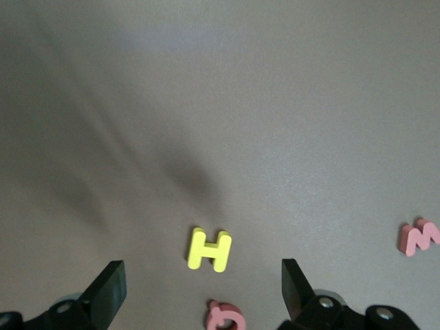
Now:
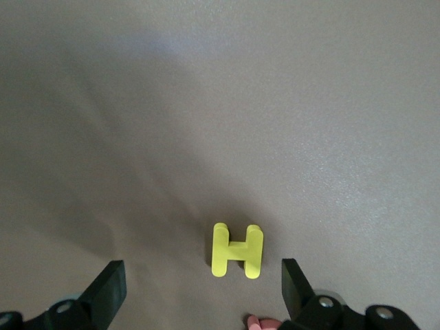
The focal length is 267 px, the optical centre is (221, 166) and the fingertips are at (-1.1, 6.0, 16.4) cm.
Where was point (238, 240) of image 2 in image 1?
[210, 241]
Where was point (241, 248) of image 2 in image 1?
[213, 248]
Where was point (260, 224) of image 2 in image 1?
[229, 230]
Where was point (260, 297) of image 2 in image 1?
[222, 286]
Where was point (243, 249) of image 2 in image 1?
[215, 250]
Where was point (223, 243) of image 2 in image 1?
[200, 243]
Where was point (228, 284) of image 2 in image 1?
[199, 275]
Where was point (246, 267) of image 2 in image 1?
[215, 263]
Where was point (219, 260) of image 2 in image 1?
[195, 257]
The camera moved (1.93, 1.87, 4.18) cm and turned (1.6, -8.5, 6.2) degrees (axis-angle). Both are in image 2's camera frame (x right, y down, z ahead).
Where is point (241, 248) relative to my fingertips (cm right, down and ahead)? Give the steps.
In image 1: (213, 248)
Lens distortion: small
Corrected for the turn = (213, 248) rotated by (-1.6, 8.5, -6.2) degrees = (262, 255)
Shift in x = 262 - 241 = 21 px
Pixels from centre = 262 - 221 = 41 px
Depth = (focal length × move right - pixels from centre × move ahead) / shift = (267 × 1.93 - 41 × 4.18) / 21 = (515.31 - 171.38) / 21 = 343.93 / 21 = 16.4 cm
Right of the camera = (x - centre x) × depth / focal length = (241 - 221) × 16.4 / 267 = 1.2 cm
Down from the camera = (y - centre y) × depth / focal length = (248 - 166) × 16.4 / 267 = 5.0 cm
From the fingertips = (right, down, depth) - fingertips = (1.2, 5.0, 16.4) - (-1.1, 6.0, 16.4) = (2.3, -1.0, 0.0) cm
Between the fingers? maybe
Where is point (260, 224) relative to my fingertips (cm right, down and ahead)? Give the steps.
In image 1: (229, 230)
Lens distortion: small
Corrected for the turn = (229, 230) rotated by (-1.6, 8.5, -6.2) degrees = (277, 236)
Shift in x = 277 - 260 = 17 px
Pixels from centre = 277 - 221 = 56 px
Depth = (focal length × move right - pixels from centre × move ahead) / shift = (267 × 1.93 - 56 × 4.18) / 17 = (515.31 - 234.08) / 17 = 281.23 / 17 = 16.5 cm
Right of the camera = (x - centre x) × depth / focal length = (260 - 221) × 16.5 / 267 = 2.4 cm
Down from the camera = (y - centre y) × depth / focal length = (224 - 166) × 16.5 / 267 = 3.6 cm
From the fingertips = (right, down, depth) - fingertips = (2.4, 3.6, 16.5) - (-1.1, 6.0, 16.4) = (3.5, -2.4, 0.1) cm
Between the fingers? no
